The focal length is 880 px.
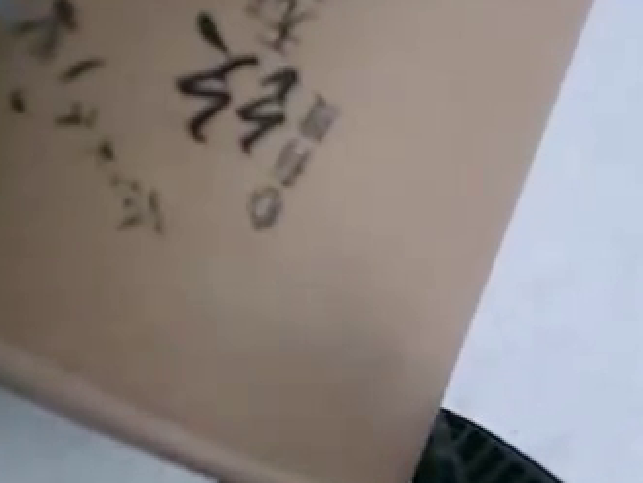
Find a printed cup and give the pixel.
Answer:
[258, 145]

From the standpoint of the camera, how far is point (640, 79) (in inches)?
6.39

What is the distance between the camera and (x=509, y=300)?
15.8cm

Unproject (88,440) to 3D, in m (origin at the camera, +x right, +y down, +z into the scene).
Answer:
(-0.036, 0.032, 0.144)

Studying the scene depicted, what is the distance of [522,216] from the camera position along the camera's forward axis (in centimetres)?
15.8

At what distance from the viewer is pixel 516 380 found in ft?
0.523

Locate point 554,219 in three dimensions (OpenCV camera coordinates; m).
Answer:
(0.043, -0.004, 0.160)

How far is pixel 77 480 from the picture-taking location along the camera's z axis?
0.143 meters

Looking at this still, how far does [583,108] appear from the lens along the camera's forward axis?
0.160 meters

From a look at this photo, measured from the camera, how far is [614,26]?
0.527 feet

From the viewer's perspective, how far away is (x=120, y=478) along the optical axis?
0.144m
